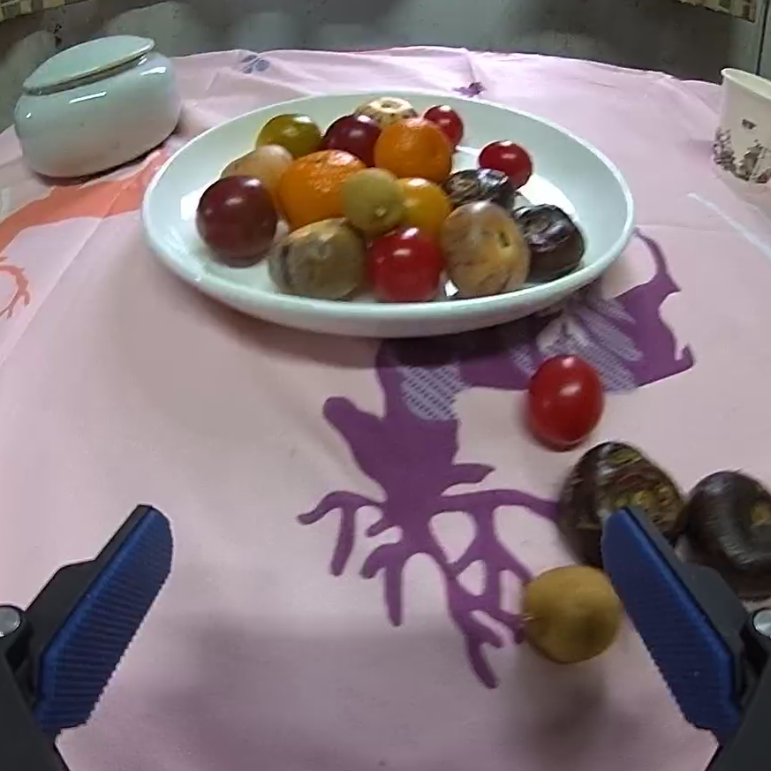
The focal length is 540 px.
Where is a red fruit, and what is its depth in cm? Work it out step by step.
Location: (564, 402)
Edge pixels: (564, 356), (564, 450)
Span in pixels = 450 − 356 = 94 px
Actual span ≈ 3.2 cm
Distance from the camera = focal length × actual span ÷ span in pixels = 540 × 3.2 ÷ 94 = 18.4 cm
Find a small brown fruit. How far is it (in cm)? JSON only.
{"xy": [571, 614], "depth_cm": 12.4}
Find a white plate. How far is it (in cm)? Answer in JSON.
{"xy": [598, 184], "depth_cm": 27.9}
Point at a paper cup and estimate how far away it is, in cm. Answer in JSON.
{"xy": [757, 126], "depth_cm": 30.0}
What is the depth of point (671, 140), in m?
0.39
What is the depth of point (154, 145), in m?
0.36
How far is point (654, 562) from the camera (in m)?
0.09
